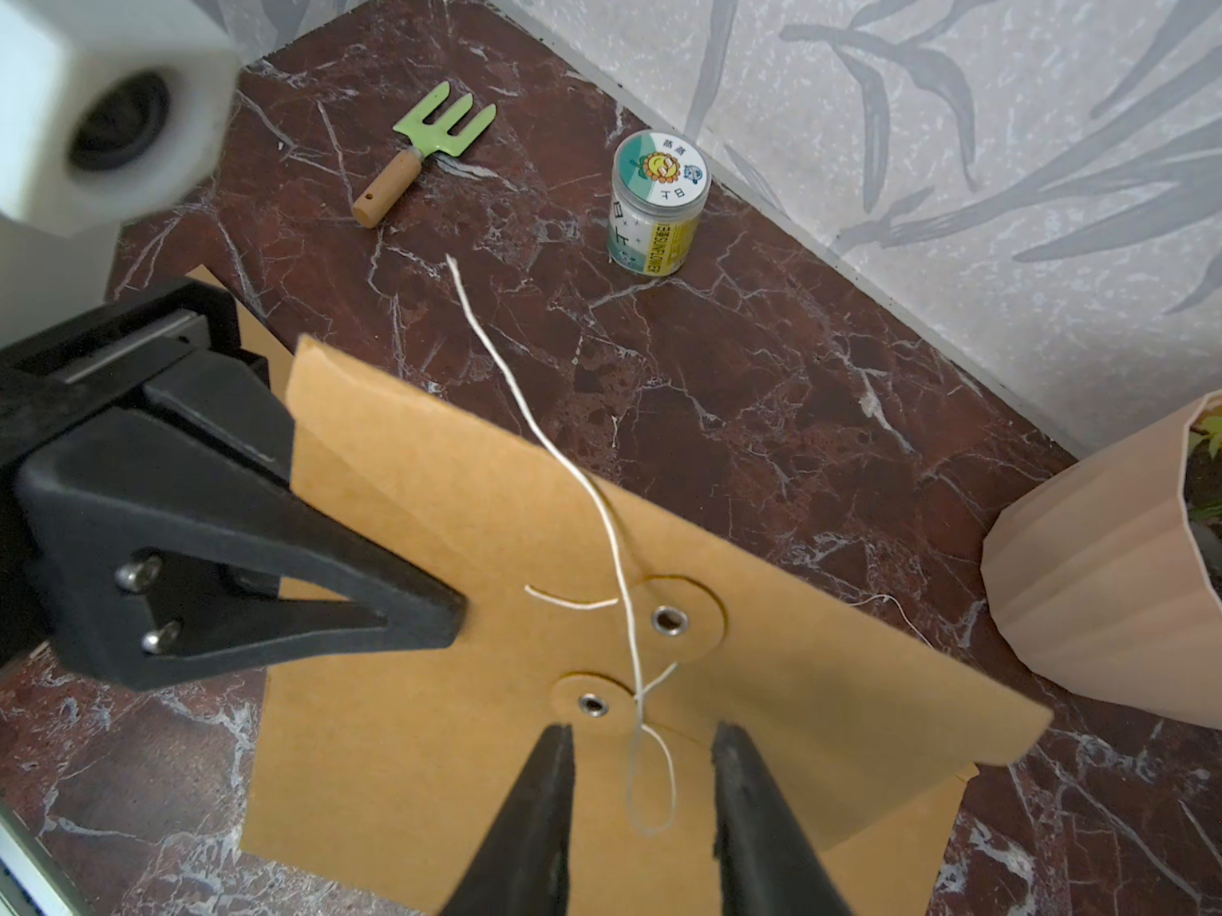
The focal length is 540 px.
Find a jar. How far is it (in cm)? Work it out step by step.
Pixel: (660, 175)
Opposite edges: (612, 194), (700, 214)
Size in pixels = sqrt((700 - 612)^2 + (214 - 194)^2) = 90 px
Real size: about 7.6 cm
Distance = focal length * real size / size in pixels = 540 * 7.6 / 90 = 45.6 cm
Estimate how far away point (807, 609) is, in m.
0.112
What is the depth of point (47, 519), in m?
0.097
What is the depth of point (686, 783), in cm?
15.1
